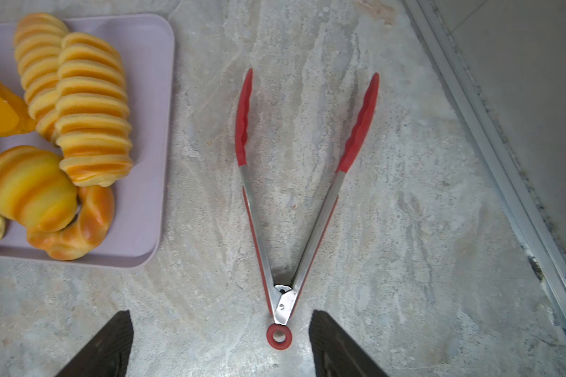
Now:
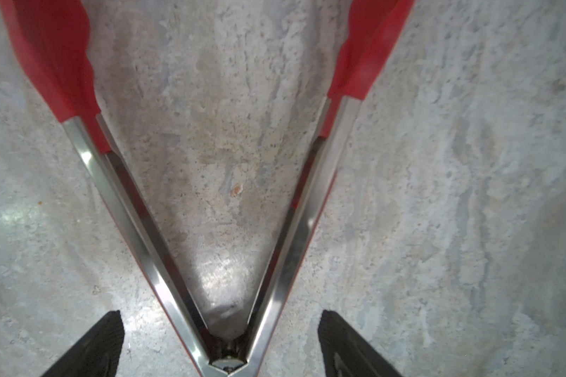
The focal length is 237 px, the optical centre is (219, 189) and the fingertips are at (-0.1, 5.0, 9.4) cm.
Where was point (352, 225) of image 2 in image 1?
[350, 234]
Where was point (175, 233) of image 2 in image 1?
[263, 222]
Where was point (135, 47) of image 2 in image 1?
[261, 147]
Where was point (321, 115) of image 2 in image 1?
[332, 178]
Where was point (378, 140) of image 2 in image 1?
[360, 195]
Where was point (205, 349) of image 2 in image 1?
[273, 280]
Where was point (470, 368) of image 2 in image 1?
[436, 350]
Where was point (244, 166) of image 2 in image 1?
[298, 196]
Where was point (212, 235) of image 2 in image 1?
[280, 226]
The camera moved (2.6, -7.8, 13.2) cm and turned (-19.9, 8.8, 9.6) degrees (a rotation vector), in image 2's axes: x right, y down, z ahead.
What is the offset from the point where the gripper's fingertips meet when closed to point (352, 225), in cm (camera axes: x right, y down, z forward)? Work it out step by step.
Match in image 1: (350, 234)
Lens distortion: small
Corrected for the turn = (350, 234) rotated by (19.9, -8.8, -9.6) degrees = (305, 132)
Parallax in y = 132 - 225 = -93 px
Pixels from centre = 132 - 189 = -57 px
Depth = (focal length * move down - pixels from centre * move ahead) / parallax = (237 * (-7.8) - (-57) * 13.2) / (-93) = (-1848.6 - (-752.4)) / (-93) = -1096.2 / (-93) = 11.8 cm
Right of the camera = (x - centre x) * depth / focal length = (352 - 219) * 11.8 / 237 = 6.6 cm
Down from the camera = (y - centre y) * depth / focal length = (225 - 189) * 11.8 / 237 = 1.8 cm
Offset = (right, down, depth) - fingertips = (6.6, 1.8, 11.8) - (-0.1, 5.0, 9.4) = (6.7, -3.2, 2.4) cm
Is that point where the fingertips would close? no
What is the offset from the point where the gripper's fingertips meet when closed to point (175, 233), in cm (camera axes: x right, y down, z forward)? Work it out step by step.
Match in image 1: (263, 222)
Lens distortion: small
Corrected for the turn = (263, 222) rotated by (19.9, -8.8, -9.6) degrees = (224, 134)
Parallax in y = 134 - 233 = -99 px
Pixels from centre = 134 - 189 = -55 px
Depth = (focal length * move down - pixels from centre * move ahead) / parallax = (237 * (-7.8) - (-55) * 13.2) / (-99) = (-1848.6 - (-726)) / (-99) = -1122.6 / (-99) = 11.3 cm
Right of the camera: about -2.1 cm
Down from the camera: about 1.9 cm
Offset = (right, down, depth) - fingertips = (-2.1, 1.9, 11.3) - (-0.1, 5.0, 9.4) = (-2.0, -3.1, 1.9) cm
Is that point where the fingertips would close? no
